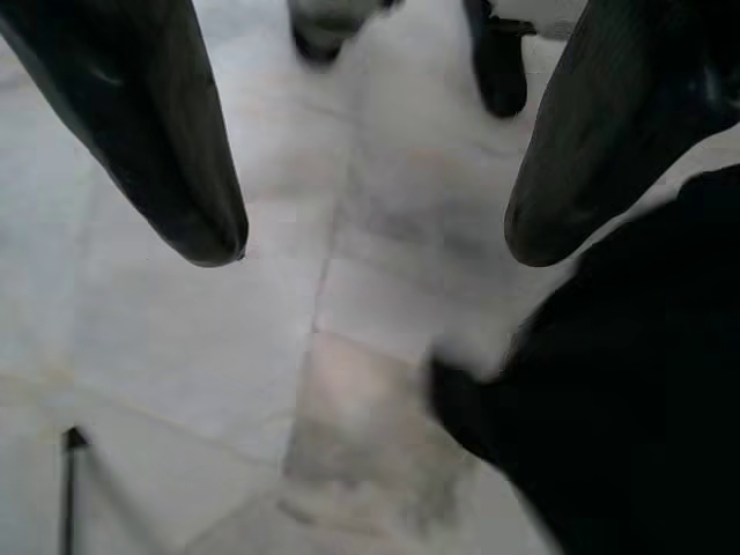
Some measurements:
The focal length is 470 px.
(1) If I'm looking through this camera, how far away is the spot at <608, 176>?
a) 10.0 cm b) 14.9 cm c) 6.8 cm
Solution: c
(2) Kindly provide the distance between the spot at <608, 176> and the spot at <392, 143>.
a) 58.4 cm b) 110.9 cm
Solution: a
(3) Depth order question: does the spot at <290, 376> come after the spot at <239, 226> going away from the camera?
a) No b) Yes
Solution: b
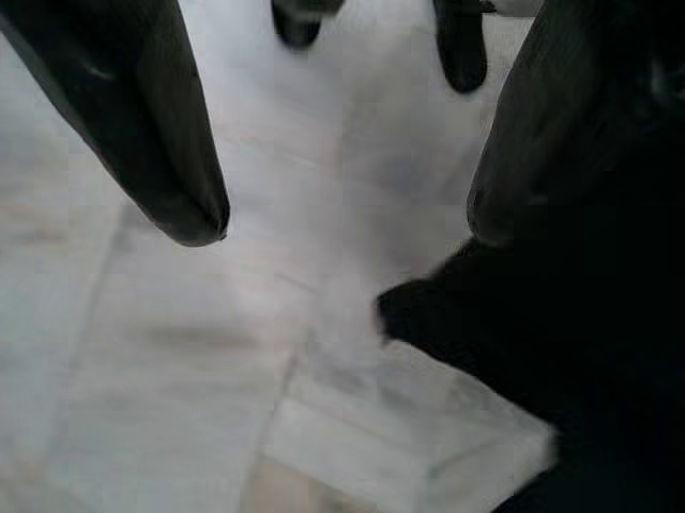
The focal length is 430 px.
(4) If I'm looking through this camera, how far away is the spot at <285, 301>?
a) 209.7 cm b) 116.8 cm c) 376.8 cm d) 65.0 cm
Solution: d
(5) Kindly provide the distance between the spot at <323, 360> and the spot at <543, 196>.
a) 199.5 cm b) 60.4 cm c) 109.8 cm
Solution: b
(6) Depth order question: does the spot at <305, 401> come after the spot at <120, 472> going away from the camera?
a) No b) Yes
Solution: a
